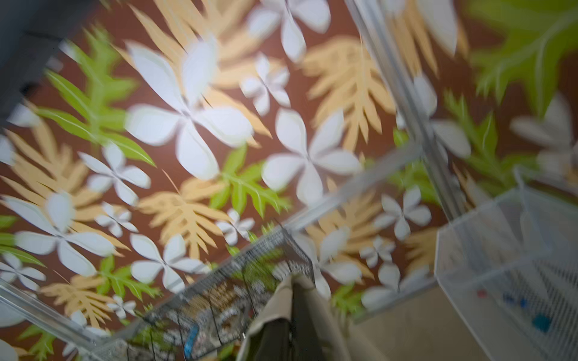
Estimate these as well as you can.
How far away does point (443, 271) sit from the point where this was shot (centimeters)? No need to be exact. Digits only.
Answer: 31
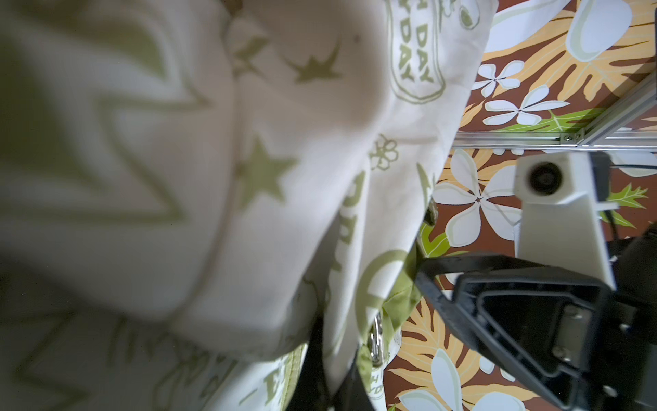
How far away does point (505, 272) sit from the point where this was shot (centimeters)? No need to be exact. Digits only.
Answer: 12
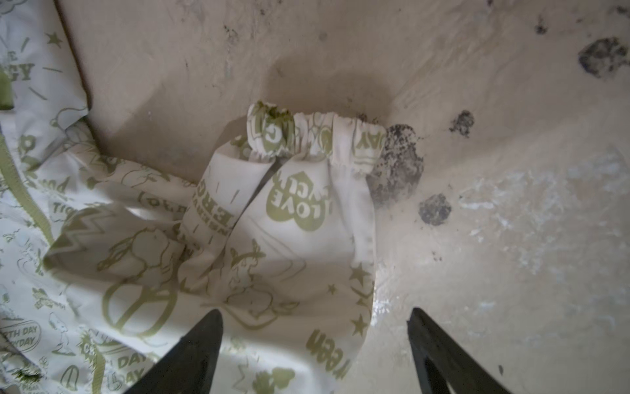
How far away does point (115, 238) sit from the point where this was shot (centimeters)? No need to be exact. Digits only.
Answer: 12
